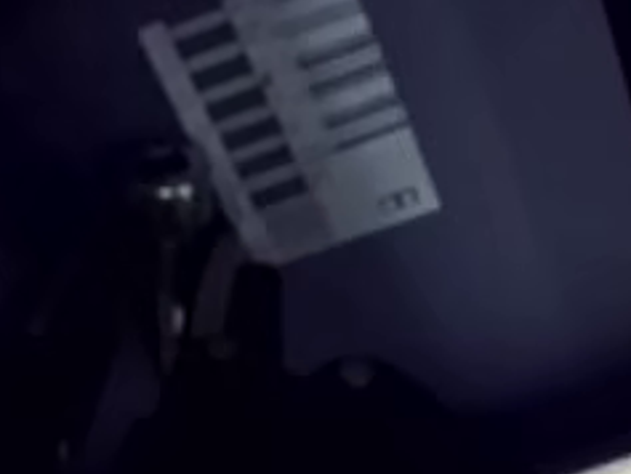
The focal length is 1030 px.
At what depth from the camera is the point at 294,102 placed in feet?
0.555

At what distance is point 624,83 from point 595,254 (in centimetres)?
3.4

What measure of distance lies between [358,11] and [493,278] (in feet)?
0.187

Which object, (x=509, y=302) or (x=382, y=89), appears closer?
(x=382, y=89)

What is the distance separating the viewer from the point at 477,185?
177 mm

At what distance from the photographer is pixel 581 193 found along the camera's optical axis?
17.8 cm

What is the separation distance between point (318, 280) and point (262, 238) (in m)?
0.013

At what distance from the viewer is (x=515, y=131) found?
172mm

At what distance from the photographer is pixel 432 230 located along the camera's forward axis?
18.2 centimetres

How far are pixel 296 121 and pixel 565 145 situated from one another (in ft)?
0.153

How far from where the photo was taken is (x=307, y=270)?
18.6 centimetres

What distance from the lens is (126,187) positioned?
0.559 feet

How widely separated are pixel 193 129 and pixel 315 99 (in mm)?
21

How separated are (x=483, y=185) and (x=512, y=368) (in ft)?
0.137

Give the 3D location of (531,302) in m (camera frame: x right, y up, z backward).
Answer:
(0.041, -0.012, -0.190)

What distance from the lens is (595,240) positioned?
18.3 cm

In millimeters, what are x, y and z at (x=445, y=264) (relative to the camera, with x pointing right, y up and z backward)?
(24, -5, -186)

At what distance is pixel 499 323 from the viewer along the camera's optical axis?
0.192 m

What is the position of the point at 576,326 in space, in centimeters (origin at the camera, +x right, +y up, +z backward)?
(5.0, -1.7, -19.3)
